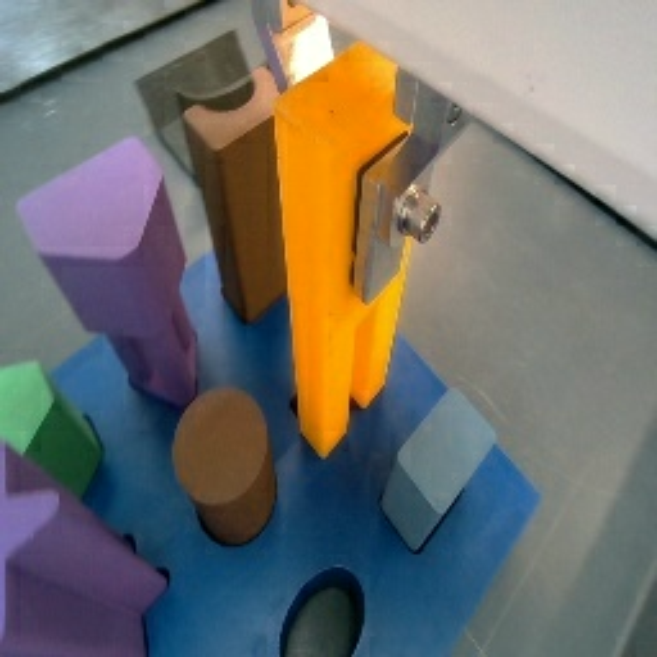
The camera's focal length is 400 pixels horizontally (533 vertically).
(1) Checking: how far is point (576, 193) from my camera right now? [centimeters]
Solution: around 39 cm
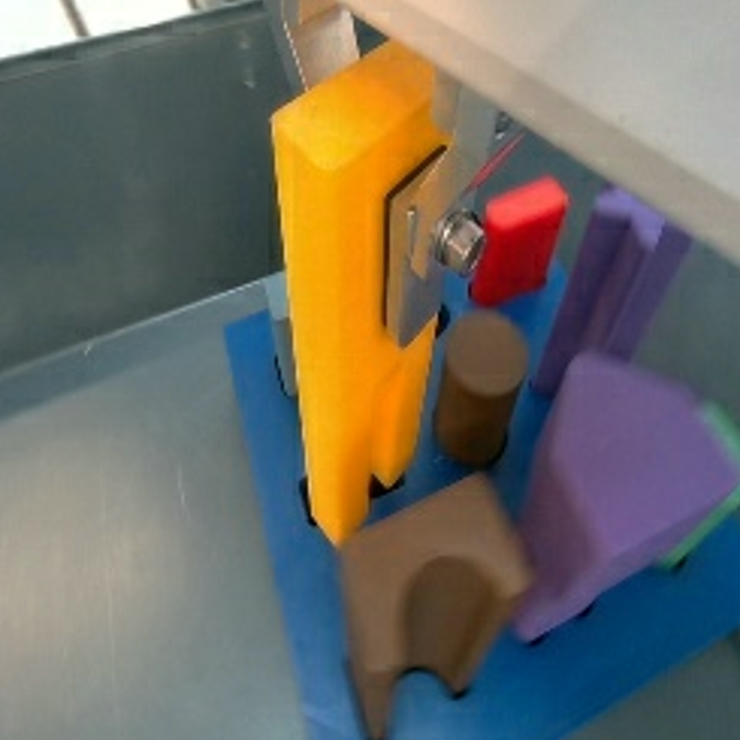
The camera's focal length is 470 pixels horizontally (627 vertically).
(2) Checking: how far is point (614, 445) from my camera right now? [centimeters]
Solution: around 15 cm
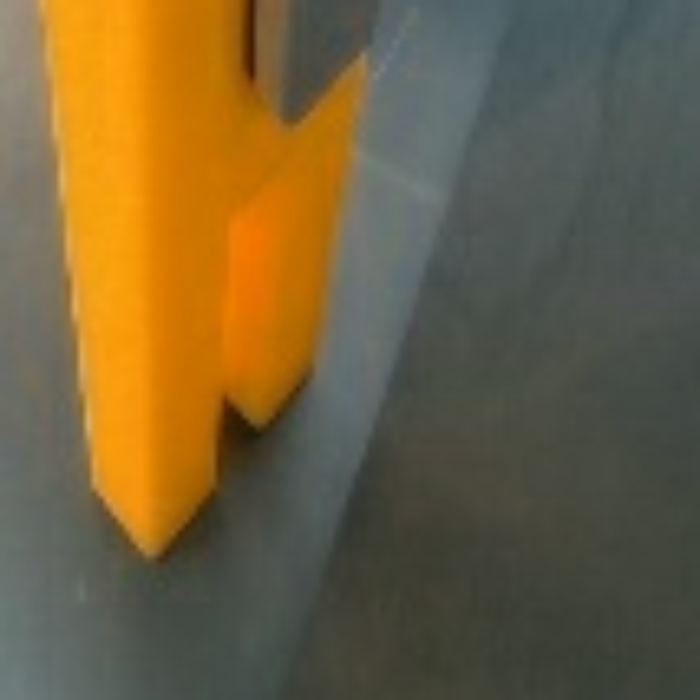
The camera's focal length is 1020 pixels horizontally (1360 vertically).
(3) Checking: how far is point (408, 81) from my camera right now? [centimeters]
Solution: around 27 cm
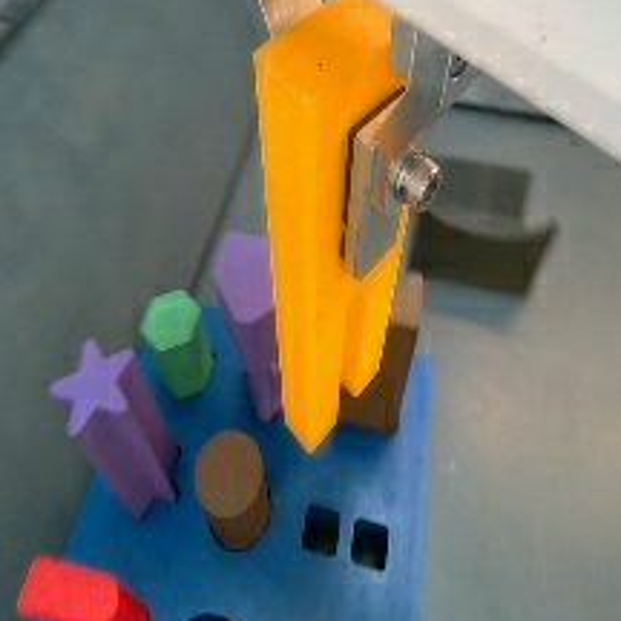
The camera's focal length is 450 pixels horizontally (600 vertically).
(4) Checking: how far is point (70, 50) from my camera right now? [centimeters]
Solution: around 40 cm
